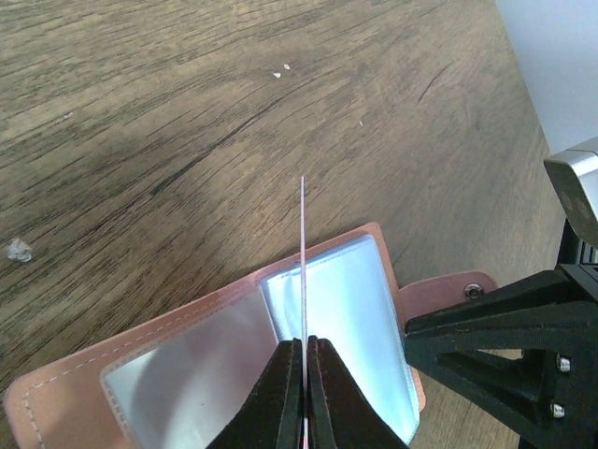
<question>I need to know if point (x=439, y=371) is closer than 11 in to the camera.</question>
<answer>Yep</answer>
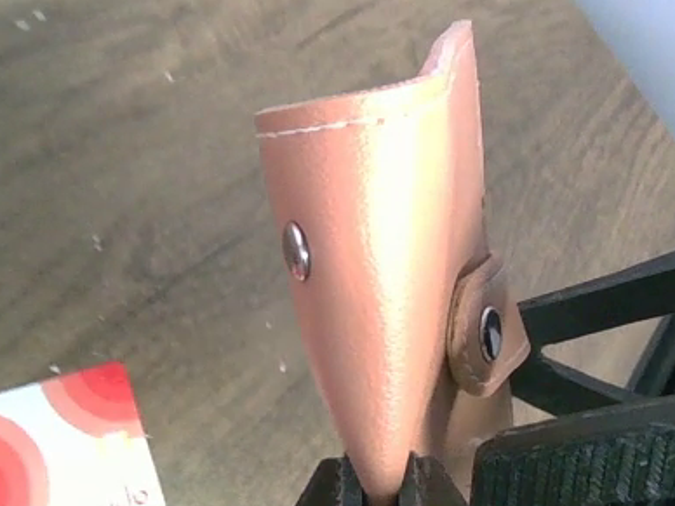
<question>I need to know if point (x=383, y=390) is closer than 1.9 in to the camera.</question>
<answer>Nope</answer>
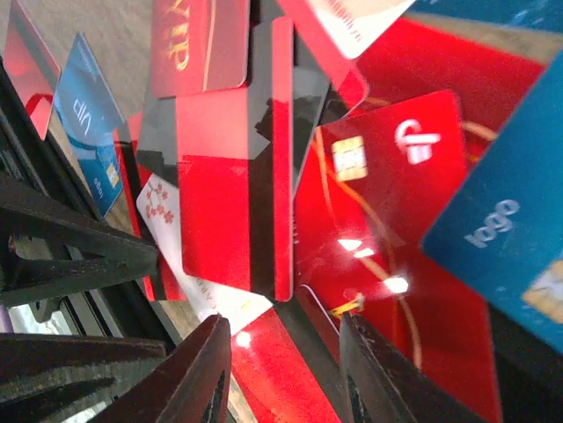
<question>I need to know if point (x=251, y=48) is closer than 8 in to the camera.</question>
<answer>Yep</answer>
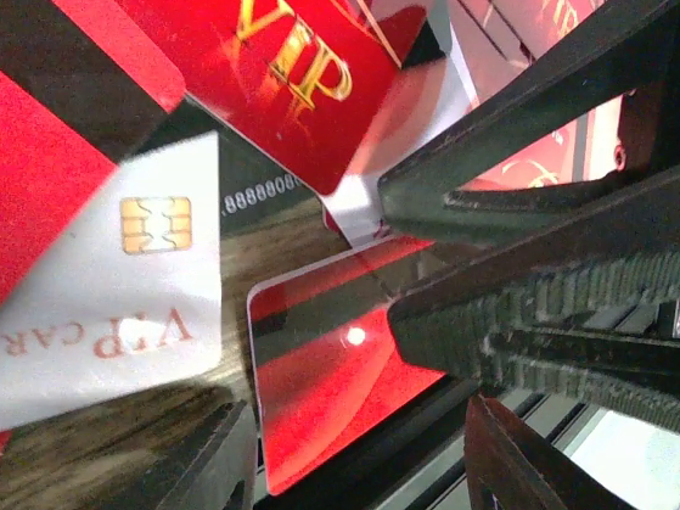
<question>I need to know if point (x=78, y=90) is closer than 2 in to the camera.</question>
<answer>Nope</answer>
